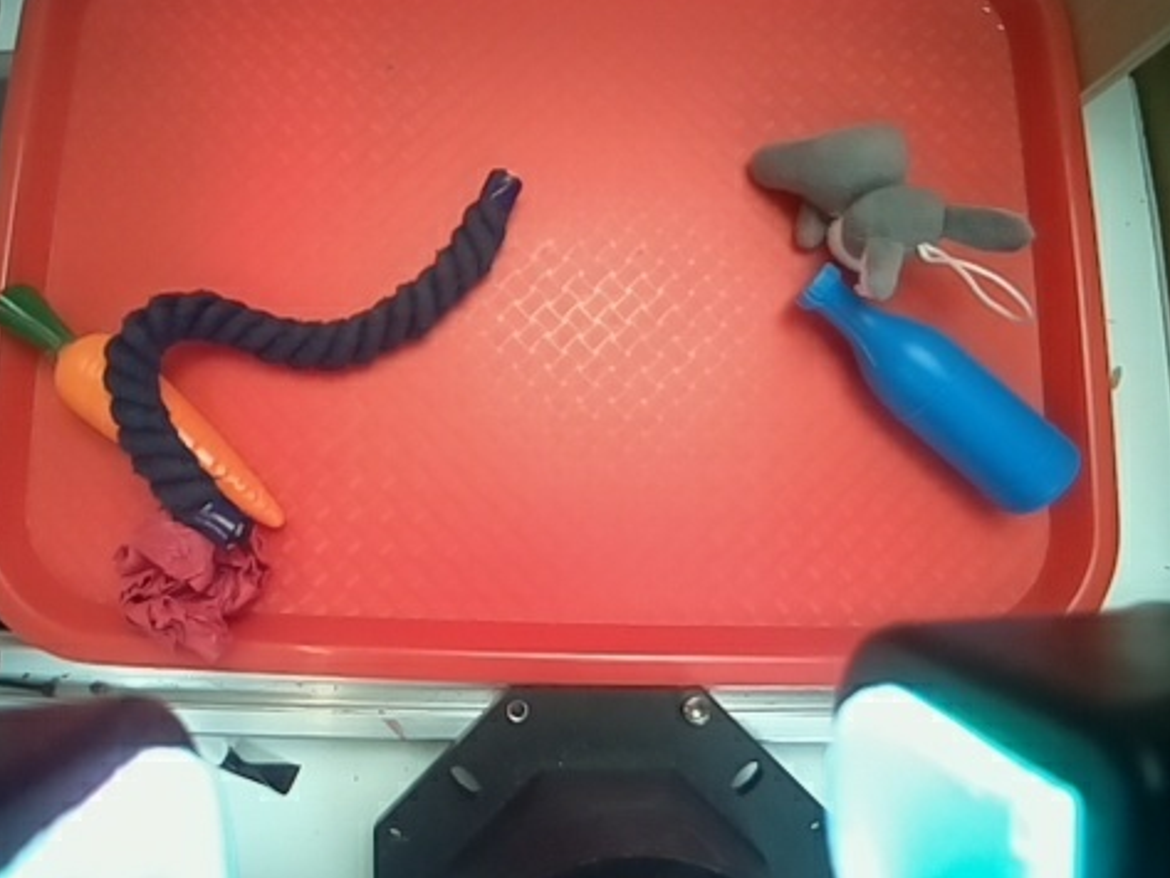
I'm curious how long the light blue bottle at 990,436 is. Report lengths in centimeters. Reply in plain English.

In the real world, the longest dimension of the light blue bottle at 990,436 is about 11.2 centimeters.

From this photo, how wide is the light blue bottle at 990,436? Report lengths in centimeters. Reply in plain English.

The light blue bottle at 990,436 is approximately 3.2 centimeters in width.

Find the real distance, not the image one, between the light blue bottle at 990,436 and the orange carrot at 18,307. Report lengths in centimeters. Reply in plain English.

The orange carrot at 18,307 lies at a distance from the light blue bottle at 990,436 of about 34.0 centimeters.

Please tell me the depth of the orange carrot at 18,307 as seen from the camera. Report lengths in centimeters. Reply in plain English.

The camera sees the orange carrot at 18,307 at a depth of 27.7 centimeters.

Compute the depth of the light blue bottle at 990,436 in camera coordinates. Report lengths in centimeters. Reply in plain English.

Measured from the camera, the light blue bottle at 990,436 is 27.5 centimeters away.

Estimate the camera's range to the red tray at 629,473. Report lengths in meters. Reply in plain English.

Relative to the camera, the red tray at 629,473 sits at a depth of 0.295 meters.

